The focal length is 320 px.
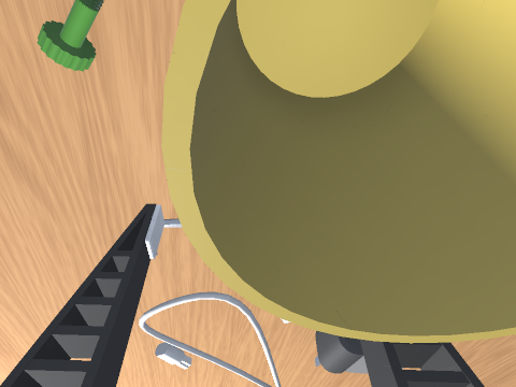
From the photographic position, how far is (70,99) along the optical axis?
5.55 inches

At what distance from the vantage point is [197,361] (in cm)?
33.6

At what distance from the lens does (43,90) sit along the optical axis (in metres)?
0.138

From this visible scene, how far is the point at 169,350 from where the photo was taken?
0.299 metres

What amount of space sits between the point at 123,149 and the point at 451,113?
14.1 centimetres

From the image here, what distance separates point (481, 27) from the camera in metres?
0.094

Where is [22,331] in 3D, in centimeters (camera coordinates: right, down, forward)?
(-23.2, 13.6, 29.6)

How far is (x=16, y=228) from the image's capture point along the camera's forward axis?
0.651 feet

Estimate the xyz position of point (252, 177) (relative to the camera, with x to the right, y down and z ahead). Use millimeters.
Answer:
(-2, -3, 71)

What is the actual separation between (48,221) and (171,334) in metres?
0.164

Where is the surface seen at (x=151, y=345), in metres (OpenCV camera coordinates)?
(-0.109, 0.154, 0.312)

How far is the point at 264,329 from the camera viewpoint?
0.939ft

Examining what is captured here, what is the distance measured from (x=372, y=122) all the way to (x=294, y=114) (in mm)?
28

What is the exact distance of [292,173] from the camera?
0.089 m

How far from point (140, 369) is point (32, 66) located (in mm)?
341

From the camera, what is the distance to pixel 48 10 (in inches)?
4.61
